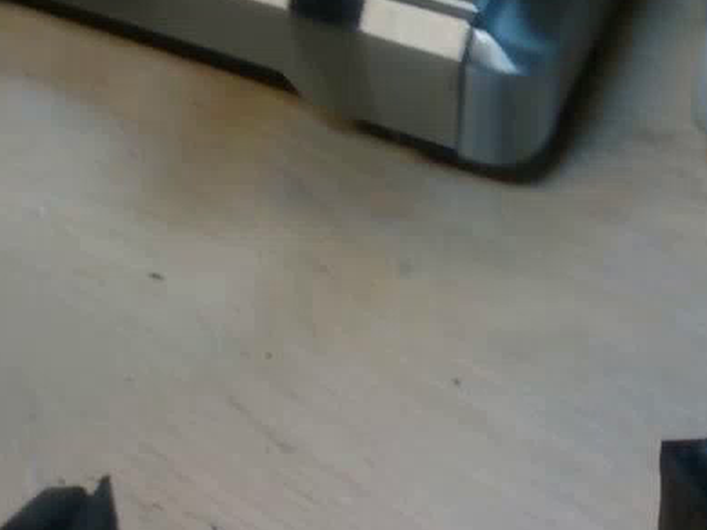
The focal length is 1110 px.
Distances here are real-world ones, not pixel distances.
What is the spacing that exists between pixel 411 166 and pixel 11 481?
16.7 centimetres

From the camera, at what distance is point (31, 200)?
0.402 meters

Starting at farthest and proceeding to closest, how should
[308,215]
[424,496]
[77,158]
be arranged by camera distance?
1. [77,158]
2. [308,215]
3. [424,496]

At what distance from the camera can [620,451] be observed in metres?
0.322

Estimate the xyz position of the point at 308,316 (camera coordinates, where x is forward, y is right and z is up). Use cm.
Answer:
(36.1, -1.5, -1.7)

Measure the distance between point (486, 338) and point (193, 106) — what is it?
0.470ft

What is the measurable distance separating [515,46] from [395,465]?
12.9 cm

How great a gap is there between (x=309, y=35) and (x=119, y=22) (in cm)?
11.2

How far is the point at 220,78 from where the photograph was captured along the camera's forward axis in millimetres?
413

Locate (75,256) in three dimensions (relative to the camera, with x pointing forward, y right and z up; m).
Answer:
(0.388, -0.097, 0.003)

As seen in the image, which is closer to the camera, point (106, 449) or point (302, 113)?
point (106, 449)

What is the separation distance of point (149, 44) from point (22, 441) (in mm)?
160

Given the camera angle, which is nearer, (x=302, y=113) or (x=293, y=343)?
(x=293, y=343)

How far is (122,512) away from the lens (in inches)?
13.41

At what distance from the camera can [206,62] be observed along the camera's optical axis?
0.418m

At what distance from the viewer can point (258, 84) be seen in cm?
40.8

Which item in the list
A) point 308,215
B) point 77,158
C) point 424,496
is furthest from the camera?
point 77,158

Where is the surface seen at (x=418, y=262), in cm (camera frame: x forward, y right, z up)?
(36.3, 2.1, 0.1)

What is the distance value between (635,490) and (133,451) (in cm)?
15.4

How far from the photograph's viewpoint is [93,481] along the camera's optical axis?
347 millimetres

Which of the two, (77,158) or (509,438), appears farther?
(77,158)

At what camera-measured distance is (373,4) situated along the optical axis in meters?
0.342

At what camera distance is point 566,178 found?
1.204 feet
